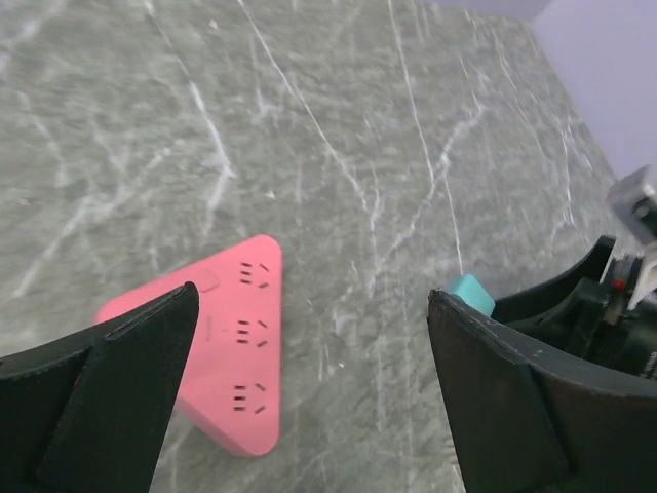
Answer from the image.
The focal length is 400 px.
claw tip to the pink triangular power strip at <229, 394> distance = 134mm.
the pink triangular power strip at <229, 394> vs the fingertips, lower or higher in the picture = Lower.
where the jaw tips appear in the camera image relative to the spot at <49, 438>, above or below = Above.
